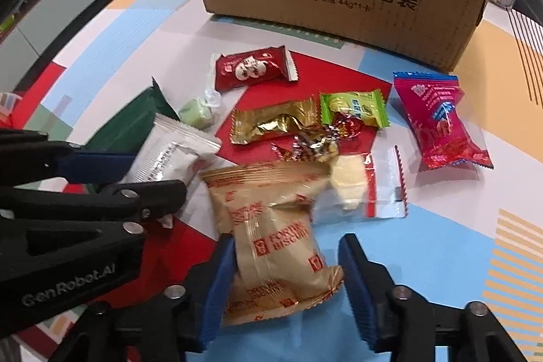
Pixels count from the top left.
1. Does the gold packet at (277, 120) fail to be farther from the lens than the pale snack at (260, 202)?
no
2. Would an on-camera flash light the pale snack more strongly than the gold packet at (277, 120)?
yes
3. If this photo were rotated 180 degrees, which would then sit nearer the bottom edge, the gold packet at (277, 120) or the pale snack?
the gold packet
